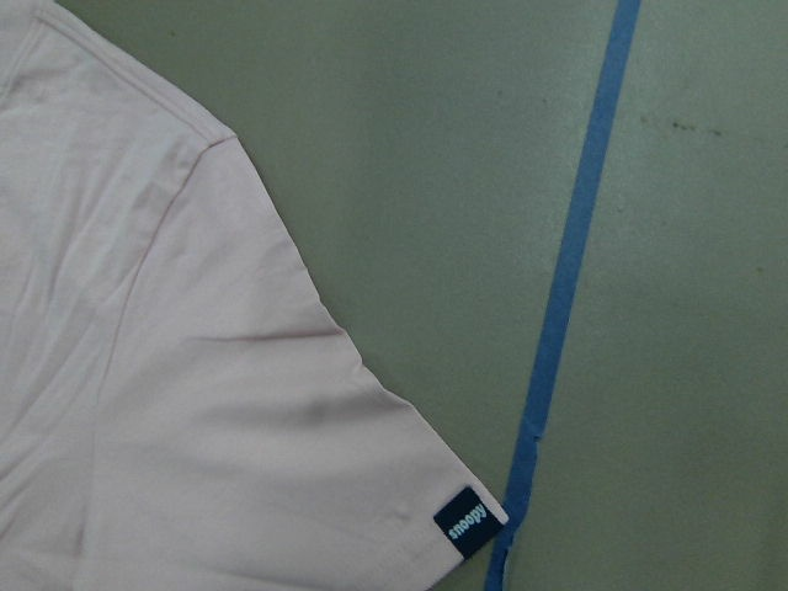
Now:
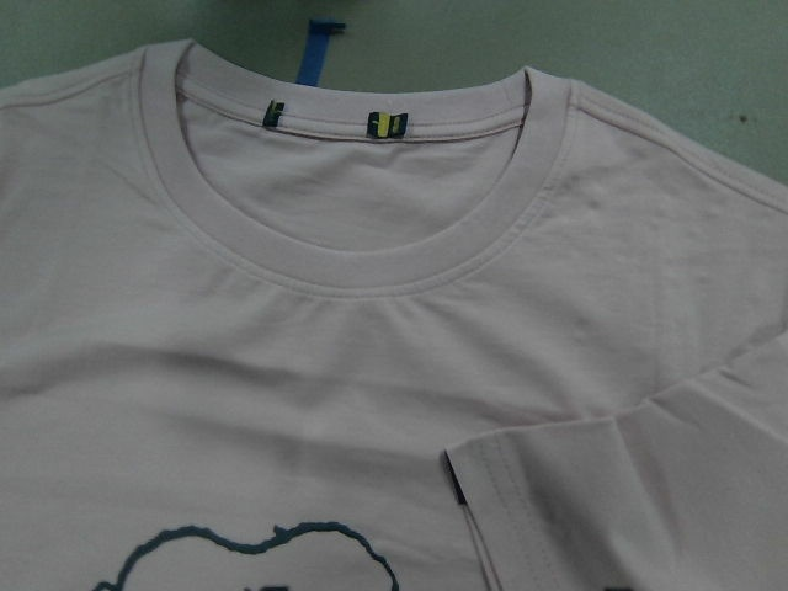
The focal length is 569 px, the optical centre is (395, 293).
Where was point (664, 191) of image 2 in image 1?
[87, 90]
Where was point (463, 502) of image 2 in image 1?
out of view
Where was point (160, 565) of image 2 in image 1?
out of view
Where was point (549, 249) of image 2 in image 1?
out of view
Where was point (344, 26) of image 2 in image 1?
out of view
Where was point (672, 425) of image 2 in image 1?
[45, 267]
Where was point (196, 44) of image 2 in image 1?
out of view
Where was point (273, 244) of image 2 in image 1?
out of view
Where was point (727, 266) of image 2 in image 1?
[116, 150]
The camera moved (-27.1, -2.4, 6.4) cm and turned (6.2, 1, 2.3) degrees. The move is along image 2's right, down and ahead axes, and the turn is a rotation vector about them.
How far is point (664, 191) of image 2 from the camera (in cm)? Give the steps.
Same point in image 1: (87, 90)
Lens distortion: small
With the camera's turn undone = (87, 90) rotated by (-6.2, -1, -2.3) degrees = (77, 168)
Shift in x = 77 - 664 = -587 px
Pixels from centre = 77 - 395 = -318 px
Depth = (focal length * move right - pixels from centre * move ahead) / shift = (569 * (-27.1) - (-318) * 6.4) / (-587) = (-15419.9 - (-2035.2)) / (-587) = -13384.7 / (-587) = 22.8 cm
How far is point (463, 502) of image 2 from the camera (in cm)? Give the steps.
Same point in image 1: out of view, so can't triangulate
Estimated depth: about 20.3 cm
